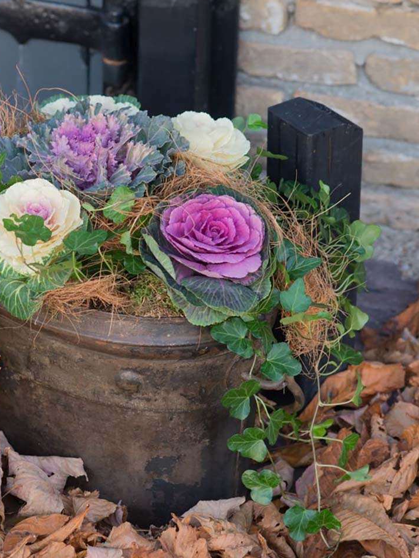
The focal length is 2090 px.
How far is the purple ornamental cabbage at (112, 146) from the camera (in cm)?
256.0
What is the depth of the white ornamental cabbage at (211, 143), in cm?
263.4
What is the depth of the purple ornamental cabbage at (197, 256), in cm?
250.0
